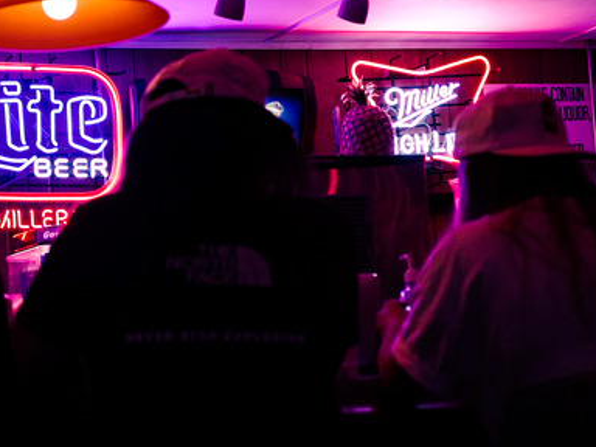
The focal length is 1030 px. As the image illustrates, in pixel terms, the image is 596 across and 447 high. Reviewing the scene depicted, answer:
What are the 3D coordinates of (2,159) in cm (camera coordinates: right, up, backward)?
(-201, 44, -684)

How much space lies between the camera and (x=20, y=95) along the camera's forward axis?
6855mm

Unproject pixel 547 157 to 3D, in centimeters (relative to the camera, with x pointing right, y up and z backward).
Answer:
(57, 15, -241)

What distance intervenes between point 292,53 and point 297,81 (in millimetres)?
2895

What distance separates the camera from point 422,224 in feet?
14.5

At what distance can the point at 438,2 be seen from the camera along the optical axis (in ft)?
23.6

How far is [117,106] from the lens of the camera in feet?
21.0

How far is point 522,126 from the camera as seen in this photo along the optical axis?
2.50 metres

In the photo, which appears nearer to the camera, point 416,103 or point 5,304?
point 5,304

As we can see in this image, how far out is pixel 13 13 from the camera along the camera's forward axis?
3.20m

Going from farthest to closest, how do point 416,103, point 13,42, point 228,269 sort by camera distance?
point 416,103 > point 13,42 > point 228,269

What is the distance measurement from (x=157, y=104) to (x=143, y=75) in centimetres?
583

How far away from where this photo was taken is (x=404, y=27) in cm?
799

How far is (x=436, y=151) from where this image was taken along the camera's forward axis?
8350mm

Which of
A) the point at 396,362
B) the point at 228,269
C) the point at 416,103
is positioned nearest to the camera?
the point at 228,269

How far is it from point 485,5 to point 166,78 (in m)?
5.79

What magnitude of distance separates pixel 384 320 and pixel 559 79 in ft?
22.2

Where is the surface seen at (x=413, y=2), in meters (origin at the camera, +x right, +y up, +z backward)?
(0.79, 1.52, -7.14)

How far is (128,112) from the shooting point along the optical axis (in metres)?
7.46

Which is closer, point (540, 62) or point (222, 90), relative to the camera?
point (222, 90)

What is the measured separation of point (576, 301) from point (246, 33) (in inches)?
229

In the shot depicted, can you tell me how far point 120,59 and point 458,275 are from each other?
5809 mm

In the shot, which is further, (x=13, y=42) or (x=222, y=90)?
(x=13, y=42)
